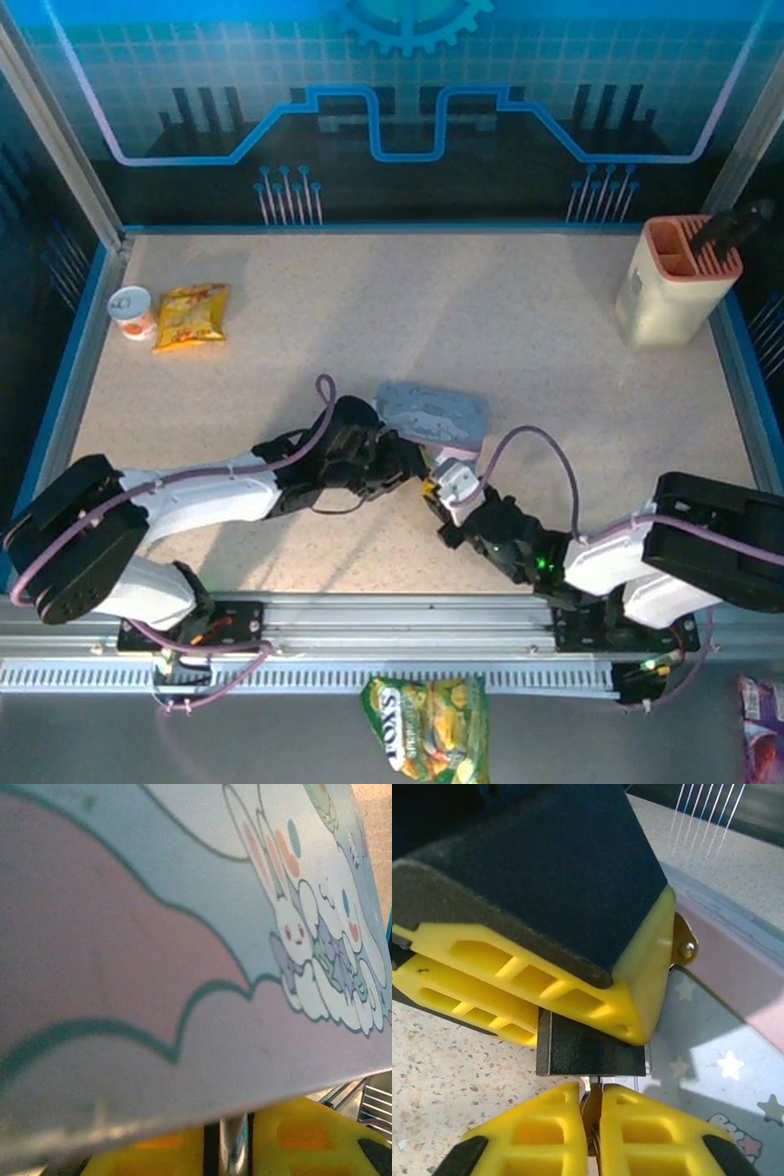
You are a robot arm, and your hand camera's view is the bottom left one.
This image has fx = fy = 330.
**I need to know which of the spot at pixel (x=161, y=1027) and the spot at pixel (x=389, y=829) is farther from the camera.**
The spot at pixel (x=389, y=829) sits farther back.

**I need to know which of the spot at pixel (x=289, y=1140) and the spot at pixel (x=75, y=912) is farther from the camera.**
The spot at pixel (x=289, y=1140) sits farther back.

**I need to know which of the spot at pixel (x=376, y=1100) and the spot at pixel (x=180, y=960) is farther from the camera.**
The spot at pixel (x=376, y=1100) sits farther back.

**How far away does the spot at pixel (x=307, y=1146) sit from the point where this was shot?**
Roughly 6.3 cm.

**Not the pixel distance, the real one: how far is the spot at pixel (x=307, y=1146) from the spot at pixel (x=289, y=1140)?**
My estimate is 0.4 cm.

